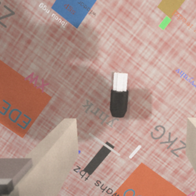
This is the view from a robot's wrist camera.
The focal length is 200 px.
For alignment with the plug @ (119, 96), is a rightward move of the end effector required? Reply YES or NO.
NO.

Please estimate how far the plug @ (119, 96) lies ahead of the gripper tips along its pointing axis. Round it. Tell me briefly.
To be level with the plug @ (119, 96), the gripper must still advance 6 centimetres.

